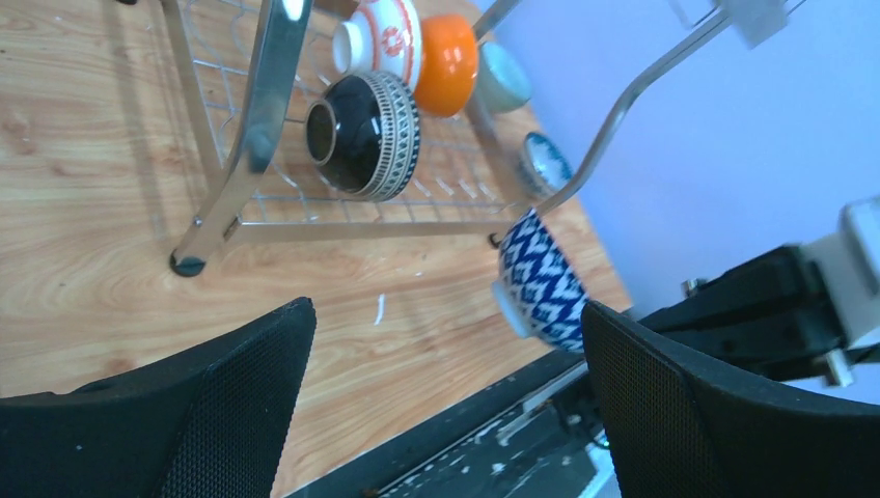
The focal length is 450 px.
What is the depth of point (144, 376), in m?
0.083
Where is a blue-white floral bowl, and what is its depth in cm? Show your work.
Position in the image: (539, 291)
Edges: (503, 238), (577, 351)
Size in pixels = √((577 - 503)² + (351 - 238)²) = 135 px
Actual size ≈ 9.0 cm
Depth = focal length · actual size / size in pixels = 450 · 9.0 / 135 = 30.0 cm
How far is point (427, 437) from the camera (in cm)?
40.4
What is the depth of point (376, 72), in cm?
36.4
